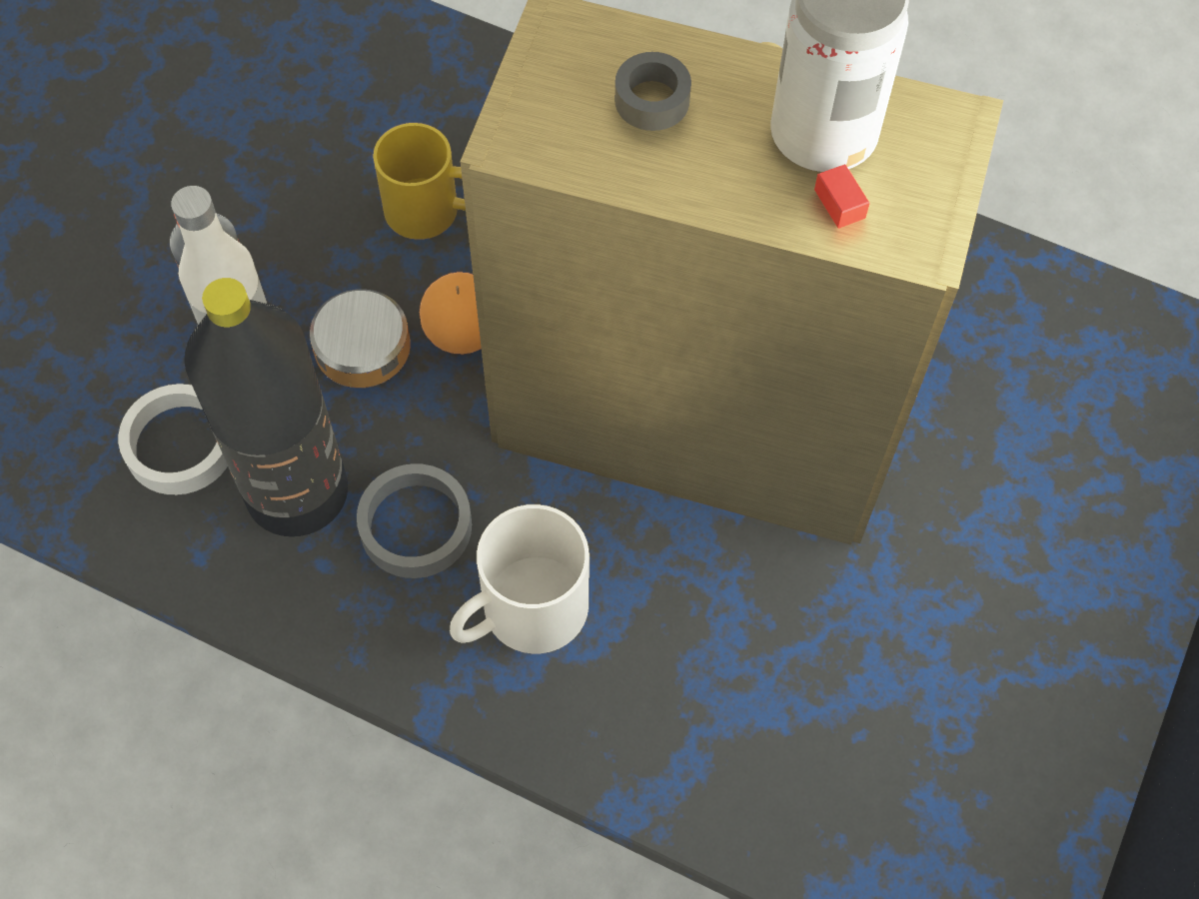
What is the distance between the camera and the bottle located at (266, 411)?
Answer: 1.17 m
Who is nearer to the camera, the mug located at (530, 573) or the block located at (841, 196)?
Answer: the block
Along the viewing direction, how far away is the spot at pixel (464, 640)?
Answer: 1.29 m
